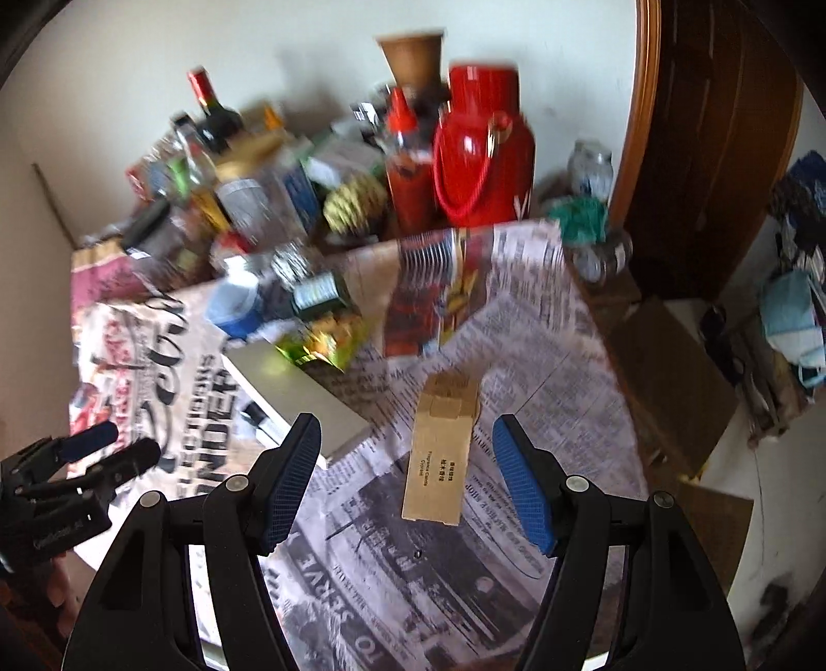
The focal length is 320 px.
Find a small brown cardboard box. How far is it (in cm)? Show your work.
Pixel: (440, 454)
Edge pixels: (411, 441), (469, 451)
Span in pixels = √((469 - 411)² + (451 - 441)²) = 59 px
Physical span ≈ 3.9 cm
Distance from the camera = focal length × physical span / span in pixels = 320 × 3.9 / 59 = 21.2 cm
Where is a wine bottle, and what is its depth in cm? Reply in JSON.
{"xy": [213, 111], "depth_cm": 30.8}
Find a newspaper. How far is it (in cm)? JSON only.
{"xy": [517, 362], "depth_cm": 25.8}
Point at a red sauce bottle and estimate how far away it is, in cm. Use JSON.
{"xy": [408, 170], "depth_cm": 31.3}
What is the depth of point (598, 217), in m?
0.493
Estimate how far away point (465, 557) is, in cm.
18.3
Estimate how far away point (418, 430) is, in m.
0.206
